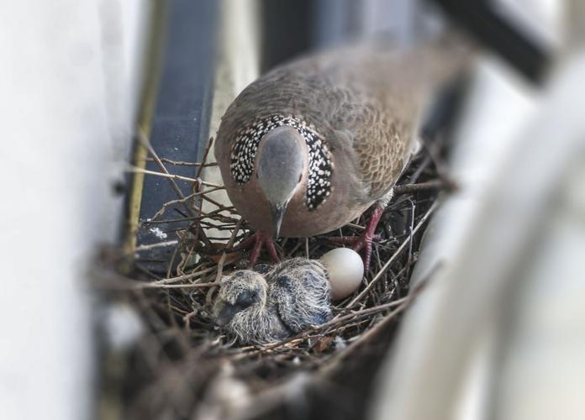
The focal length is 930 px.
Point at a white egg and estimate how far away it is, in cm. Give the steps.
Pixel: (343, 271)
Opposite edges: (342, 248), (345, 296)
Size in pixels = sqrt((345 - 342)**2 + (296 - 248)**2) = 48 px
Physical size ~ 2.4 cm
Depth = focal length * physical size / size in pixels = 930 * 2.4 / 48 = 46.5 cm
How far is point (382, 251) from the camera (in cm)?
46.8
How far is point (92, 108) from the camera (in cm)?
29.5
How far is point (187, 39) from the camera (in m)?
0.320
